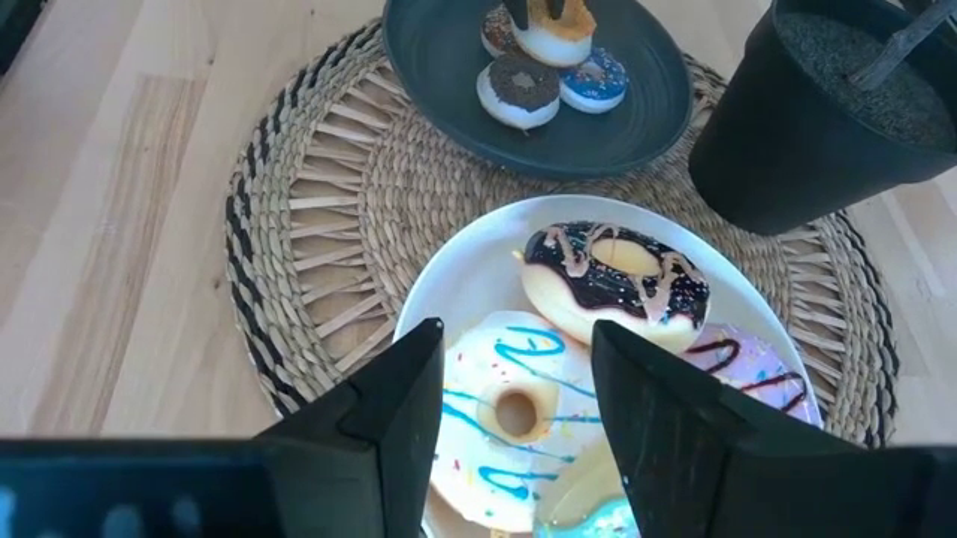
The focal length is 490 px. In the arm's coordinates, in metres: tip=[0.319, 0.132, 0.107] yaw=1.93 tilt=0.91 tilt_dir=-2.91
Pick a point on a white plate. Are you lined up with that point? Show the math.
White plate: at (467, 286)
Going straight down, the gripper lands at: (469, 429)
Error right in the image ≈ 0.001 m
Error up in the image ≈ 0.071 m
Image right, in the arm's axes = (cos(yaw), sin(yaw)) = (cos(1.93), sin(1.93)) = (-0.352, 0.936)
Image up, in the arm's axes = (-sin(yaw), cos(yaw)) = (-0.936, -0.352)
Move = error right × image right + error up × image up = 0.001 × (-0.352, 0.936) + 0.071 × (-0.936, -0.352) = (-0.067, -0.024) m
New position = tip + move = (0.319, 0.132) + (-0.067, -0.024) = (0.252, 0.108) m
Distance to move = √((-0.067)² + (-0.024)²) = 0.071 m
Lined up (within 0.02 m)? 0.071 ≥ 0.02, so no
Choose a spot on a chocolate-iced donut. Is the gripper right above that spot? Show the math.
Chocolate-iced donut: at (603, 274)
Going straight down, the gripper lands at: (469, 429)
Error right in the image ≈ 0.047 m
Error up in the image ≈ 0.055 m
Image right, in the arm's axes = (cos(yaw), sin(yaw)) = (cos(1.93), sin(1.93)) = (-0.352, 0.936)
Image up, in the arm's axes = (-sin(yaw), cos(yaw)) = (-0.936, -0.352)
Move = error right × image right + error up × image up = 0.047 × (-0.352, 0.936) + 0.055 × (-0.936, -0.352) = (-0.068, 0.025) m
New position = tip + move = (0.319, 0.132) + (-0.068, 0.025) = (0.251, 0.157) m
Distance to move = √((-0.068)² + 0.025²) = 0.072 m
Lined up (within 0.02 m)? 0.072 ≥ 0.02, so no
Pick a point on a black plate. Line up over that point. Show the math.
Black plate: at (586, 144)
Going straight down, the gripper lands at: (469, 429)
Error right in the image ≈ 0.071 m
Error up in the image ≈ 0.172 m
Image right, in the arm's axes = (cos(yaw), sin(yaw)) = (cos(1.93), sin(1.93)) = (-0.352, 0.936)
Image up, in the arm's axes = (-sin(yaw), cos(yaw)) = (-0.936, -0.352)
Move = error right × image right + error up × image up = 0.071 × (-0.352, 0.936) + 0.172 × (-0.936, -0.352) = (-0.186, 0.006) m
New position = tip + move = (0.319, 0.132) + (-0.186, 0.006) = (0.133, 0.138) m
Distance to move = √((-0.186)² + 0.006²) = 0.186 m
Lined up already (within 0.02 m)? 0.186 ≥ 0.02, so no
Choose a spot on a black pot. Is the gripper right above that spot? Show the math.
Black pot: at (793, 162)
Going straight down, the gripper lands at: (469, 429)
Error right in the image ≈ 0.160 m
Error up in the image ≈ 0.132 m
Image right, in the arm's axes = (cos(yaw), sin(yaw)) = (cos(1.93), sin(1.93)) = (-0.352, 0.936)
Image up, in the arm's axes = (-sin(yaw), cos(yaw)) = (-0.936, -0.352)
Move = error right × image right + error up × image up = 0.160 × (-0.352, 0.936) + 0.132 × (-0.936, -0.352) = (-0.180, 0.103) m
New position = tip + move = (0.319, 0.132) + (-0.180, 0.103) = (0.139, 0.235) m
Distance to move = √((-0.180)² + 0.103²) = 0.207 m
Lined up (within 0.02 m)? 0.207 ≥ 0.02, so no
